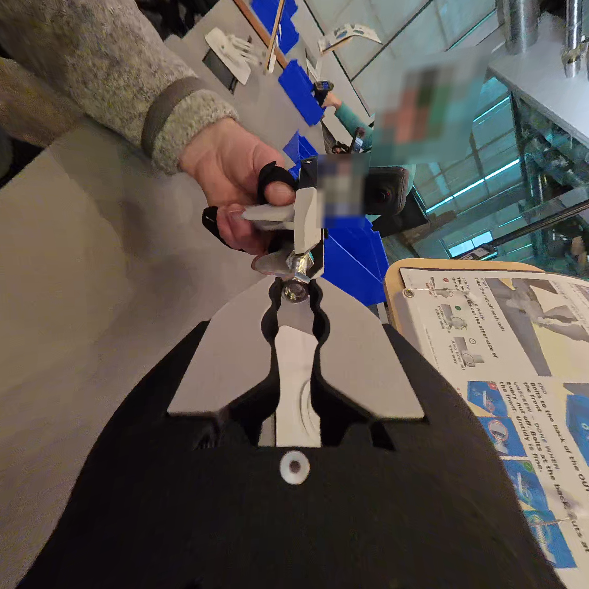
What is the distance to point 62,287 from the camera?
0.624 feet

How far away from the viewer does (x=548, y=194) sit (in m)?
4.622

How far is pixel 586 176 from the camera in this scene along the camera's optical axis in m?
3.480

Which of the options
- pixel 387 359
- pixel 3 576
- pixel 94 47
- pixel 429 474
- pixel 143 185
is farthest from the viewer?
pixel 143 185

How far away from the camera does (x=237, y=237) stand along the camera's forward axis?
227 millimetres

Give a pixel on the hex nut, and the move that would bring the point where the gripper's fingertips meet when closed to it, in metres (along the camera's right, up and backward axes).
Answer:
[294,291], offset (0.000, -0.006, 0.007)

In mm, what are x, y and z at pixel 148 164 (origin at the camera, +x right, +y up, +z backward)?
(-175, 156, -297)

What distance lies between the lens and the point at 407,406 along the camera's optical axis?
66mm

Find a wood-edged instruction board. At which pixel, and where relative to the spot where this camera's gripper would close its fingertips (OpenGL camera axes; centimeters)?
[494, 350], offset (21.2, -6.8, -11.8)

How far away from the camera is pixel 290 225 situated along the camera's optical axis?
18.0cm

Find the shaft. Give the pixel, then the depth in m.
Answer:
[299, 266], 0.149 m

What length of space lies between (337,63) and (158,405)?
5.258m

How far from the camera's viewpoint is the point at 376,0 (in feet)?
11.314

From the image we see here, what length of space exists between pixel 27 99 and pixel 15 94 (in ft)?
0.107

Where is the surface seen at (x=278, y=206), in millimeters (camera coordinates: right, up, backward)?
(-12, 66, -186)

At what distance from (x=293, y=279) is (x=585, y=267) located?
19.249ft

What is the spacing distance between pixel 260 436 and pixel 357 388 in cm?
24.2

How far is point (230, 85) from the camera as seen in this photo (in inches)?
32.41

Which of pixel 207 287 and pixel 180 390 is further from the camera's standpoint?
pixel 207 287

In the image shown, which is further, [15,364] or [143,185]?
[143,185]
